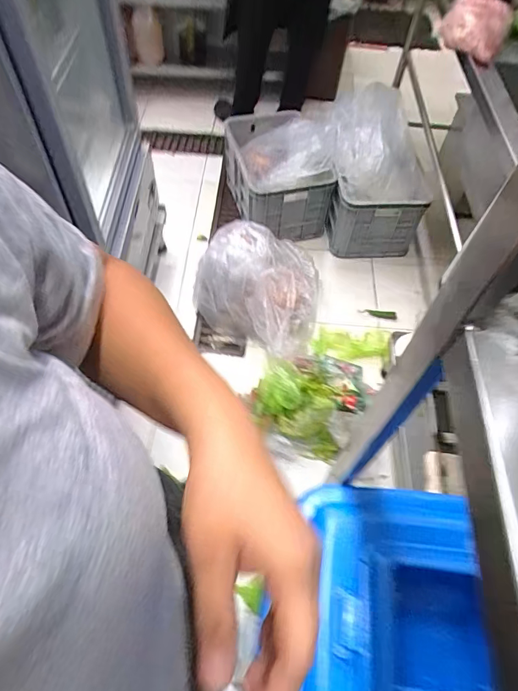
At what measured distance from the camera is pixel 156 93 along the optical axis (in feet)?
8.008

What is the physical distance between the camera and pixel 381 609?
1.644 feet

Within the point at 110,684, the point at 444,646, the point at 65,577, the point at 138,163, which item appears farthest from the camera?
the point at 138,163

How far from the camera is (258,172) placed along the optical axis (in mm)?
1835

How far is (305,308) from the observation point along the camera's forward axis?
1.671 m

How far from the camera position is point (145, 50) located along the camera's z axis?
225.1cm

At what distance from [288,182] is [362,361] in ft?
2.518

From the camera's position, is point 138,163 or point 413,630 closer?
point 413,630

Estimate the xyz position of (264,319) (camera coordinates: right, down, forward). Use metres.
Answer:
(0.019, -0.092, 1.585)

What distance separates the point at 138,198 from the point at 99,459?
149.2cm

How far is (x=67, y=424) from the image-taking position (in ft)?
0.601

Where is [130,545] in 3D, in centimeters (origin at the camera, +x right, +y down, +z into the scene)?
(-5.5, 8.5, 18.7)

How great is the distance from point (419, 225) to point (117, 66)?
126.6cm

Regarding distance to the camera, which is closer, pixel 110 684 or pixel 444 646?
pixel 110 684

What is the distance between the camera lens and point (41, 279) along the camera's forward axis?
0.216m

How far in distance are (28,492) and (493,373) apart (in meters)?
0.249

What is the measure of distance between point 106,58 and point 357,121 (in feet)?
3.075

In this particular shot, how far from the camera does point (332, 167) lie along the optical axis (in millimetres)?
1635

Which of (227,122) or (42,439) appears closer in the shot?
(42,439)

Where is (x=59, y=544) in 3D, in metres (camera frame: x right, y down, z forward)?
(-0.074, 0.074, 0.162)

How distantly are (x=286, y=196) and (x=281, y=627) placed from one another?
1.719 metres

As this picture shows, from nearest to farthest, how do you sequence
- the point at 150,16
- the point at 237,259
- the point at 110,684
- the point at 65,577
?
the point at 65,577
the point at 110,684
the point at 237,259
the point at 150,16

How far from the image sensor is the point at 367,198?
182.9 centimetres
